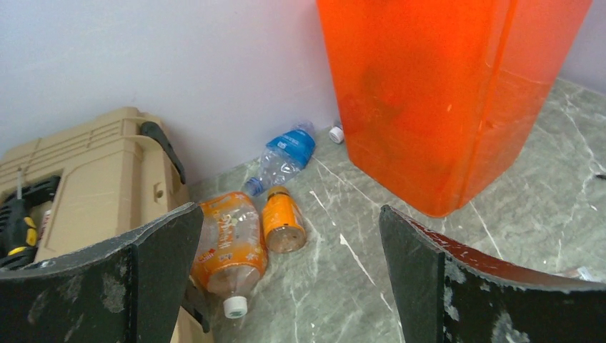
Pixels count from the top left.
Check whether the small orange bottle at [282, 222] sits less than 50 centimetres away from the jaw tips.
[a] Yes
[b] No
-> a
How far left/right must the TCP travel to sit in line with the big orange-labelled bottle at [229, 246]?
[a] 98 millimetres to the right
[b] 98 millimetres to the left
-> b
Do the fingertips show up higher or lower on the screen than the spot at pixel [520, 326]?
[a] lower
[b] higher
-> b
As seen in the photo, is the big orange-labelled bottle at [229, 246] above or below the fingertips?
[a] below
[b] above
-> a
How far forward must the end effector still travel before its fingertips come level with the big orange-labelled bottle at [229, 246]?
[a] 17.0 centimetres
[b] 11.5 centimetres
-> b
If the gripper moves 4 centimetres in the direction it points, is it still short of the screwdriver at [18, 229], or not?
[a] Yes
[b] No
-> a
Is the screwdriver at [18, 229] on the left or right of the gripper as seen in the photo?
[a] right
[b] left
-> b
